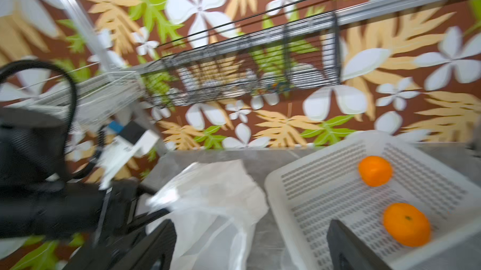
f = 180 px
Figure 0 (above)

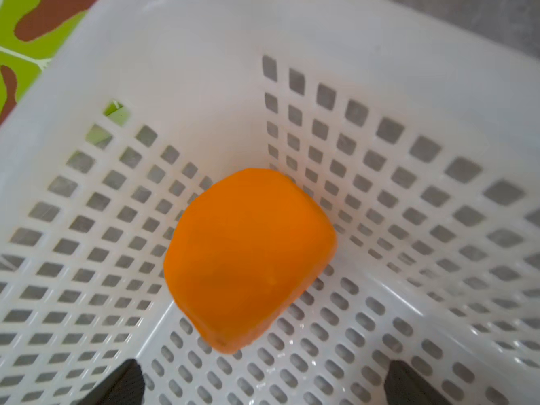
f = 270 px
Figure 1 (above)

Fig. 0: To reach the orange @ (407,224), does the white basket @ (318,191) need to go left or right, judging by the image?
right
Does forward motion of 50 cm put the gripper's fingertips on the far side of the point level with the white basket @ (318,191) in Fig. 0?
yes
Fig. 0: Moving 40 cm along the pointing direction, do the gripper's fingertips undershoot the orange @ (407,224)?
no
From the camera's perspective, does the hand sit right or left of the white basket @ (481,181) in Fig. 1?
left
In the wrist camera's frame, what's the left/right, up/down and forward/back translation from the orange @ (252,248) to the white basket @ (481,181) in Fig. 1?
6.5 cm right, then 2.0 cm up, then 1.9 cm back
